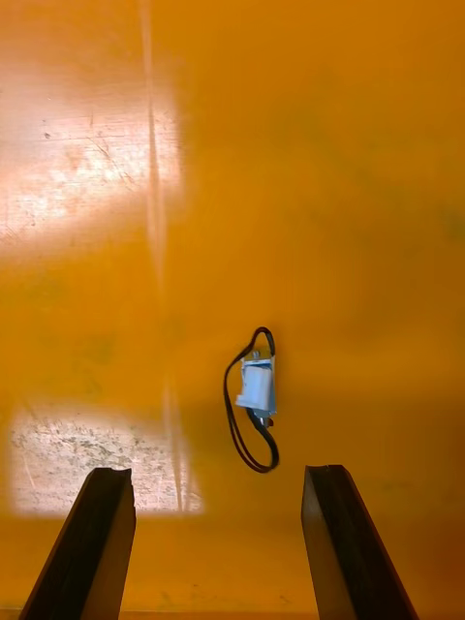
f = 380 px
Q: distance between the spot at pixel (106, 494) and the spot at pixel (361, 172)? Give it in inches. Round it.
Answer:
approximately 4 inches
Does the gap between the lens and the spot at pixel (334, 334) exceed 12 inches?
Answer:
no
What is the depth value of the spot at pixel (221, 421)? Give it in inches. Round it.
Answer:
approximately 6 inches
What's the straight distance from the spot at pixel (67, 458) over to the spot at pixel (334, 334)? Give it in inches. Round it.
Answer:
approximately 4 inches
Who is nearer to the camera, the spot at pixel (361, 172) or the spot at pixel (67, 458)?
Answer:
the spot at pixel (361, 172)
